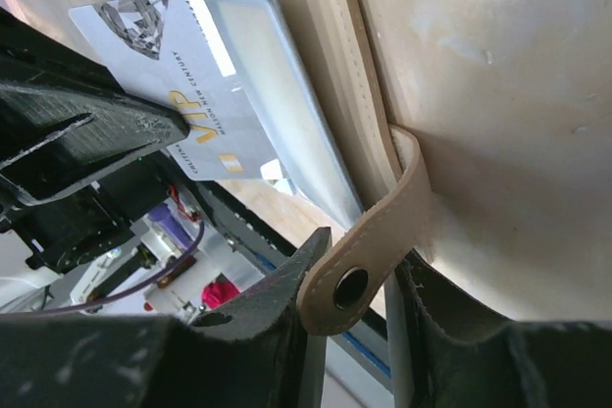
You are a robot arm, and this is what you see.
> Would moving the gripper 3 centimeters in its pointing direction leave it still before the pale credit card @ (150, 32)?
yes
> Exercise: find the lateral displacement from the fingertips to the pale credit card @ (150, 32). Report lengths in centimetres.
In the left-right direction, the pale credit card @ (150, 32) is displaced from the claw by 7 centimeters to the left.
